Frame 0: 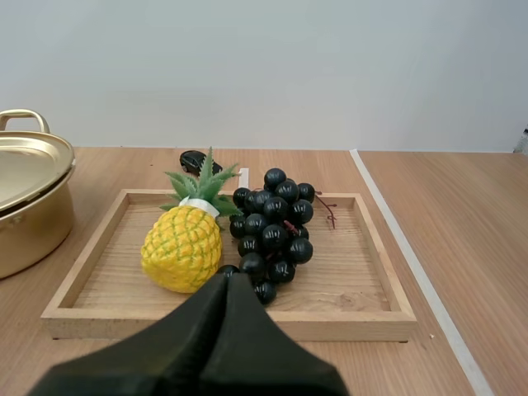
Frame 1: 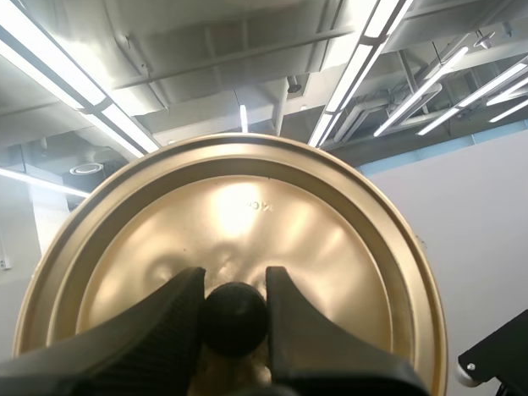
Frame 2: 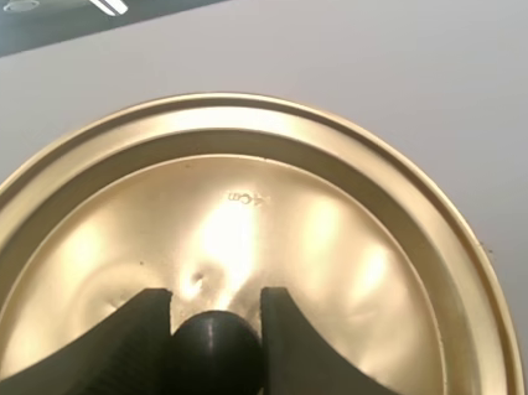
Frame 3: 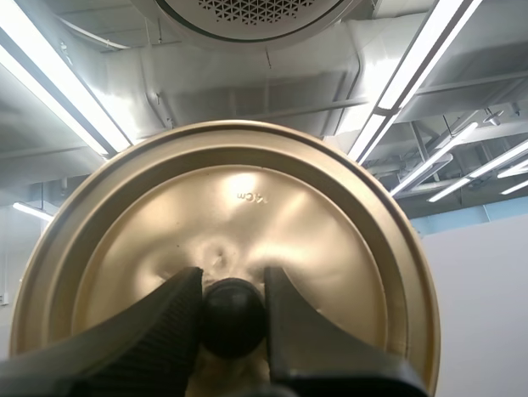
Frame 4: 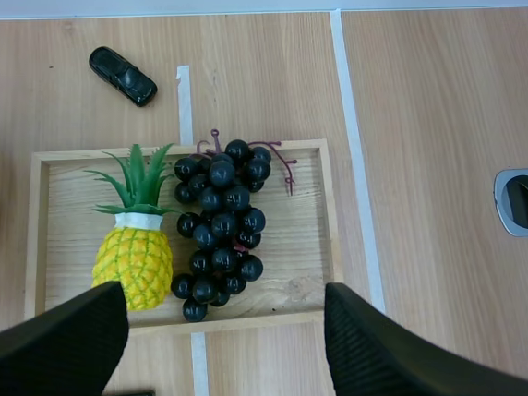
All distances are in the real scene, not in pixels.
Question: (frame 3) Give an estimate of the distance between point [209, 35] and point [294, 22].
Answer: Approximately 38.0 cm.

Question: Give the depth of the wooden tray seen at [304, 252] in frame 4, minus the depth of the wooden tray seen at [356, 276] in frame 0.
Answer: 4.9 cm.

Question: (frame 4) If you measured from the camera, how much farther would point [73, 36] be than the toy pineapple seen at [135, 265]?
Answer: Approximately 10.0 cm.

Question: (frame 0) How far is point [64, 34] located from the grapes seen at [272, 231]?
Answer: Approximately 37.0 cm.

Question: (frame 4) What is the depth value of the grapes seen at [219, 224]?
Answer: Approximately 26.8 cm.

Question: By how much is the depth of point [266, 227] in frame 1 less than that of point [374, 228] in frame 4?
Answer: 19.4 cm.

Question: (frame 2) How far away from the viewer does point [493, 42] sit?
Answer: Approximately 42.5 cm.

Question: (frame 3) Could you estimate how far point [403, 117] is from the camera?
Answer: Approximately 290.4 cm.

